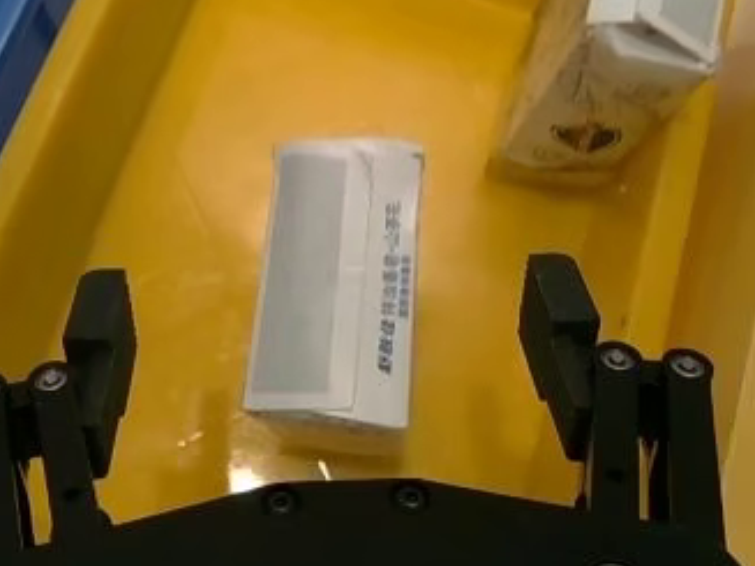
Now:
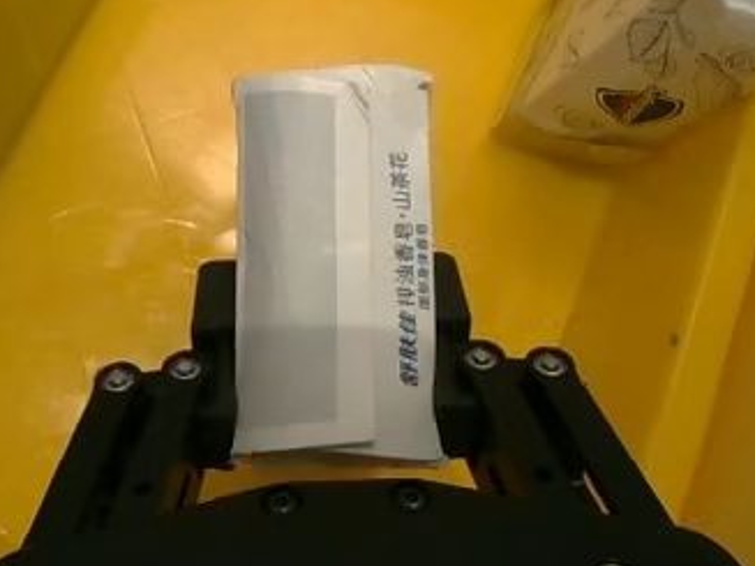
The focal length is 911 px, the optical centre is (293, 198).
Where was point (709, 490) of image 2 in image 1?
hidden
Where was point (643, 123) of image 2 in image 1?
[596, 150]
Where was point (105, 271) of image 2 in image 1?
[177, 321]
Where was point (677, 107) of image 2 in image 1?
[616, 134]
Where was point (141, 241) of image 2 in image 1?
[204, 294]
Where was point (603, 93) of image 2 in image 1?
[556, 130]
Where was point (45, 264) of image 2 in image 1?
hidden
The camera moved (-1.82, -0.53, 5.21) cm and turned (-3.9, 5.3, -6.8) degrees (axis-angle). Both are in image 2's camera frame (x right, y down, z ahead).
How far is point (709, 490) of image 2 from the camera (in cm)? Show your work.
Match in image 1: hidden, so can't triangulate
Estimated depth ≈ 16.8 cm
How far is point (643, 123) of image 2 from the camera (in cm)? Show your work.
Match in image 1: (596, 150)
Lens distortion: small
Without the rotation = (596, 150) rotated by (3.9, -5.3, 6.8) degrees = (513, 120)
Parallax in x = 513 − 643 = -130 px
Pixels from centre = 513 − 293 = 220 px
Depth = (focal length × move right − pixels from centre × move ahead) ÷ parallax = (911 × (-1.82) − 220 × 5.21) ÷ (-130) = (-1658.02 − 1146.2) ÷ (-130) = -2804.22 ÷ (-130) = 21.6 cm
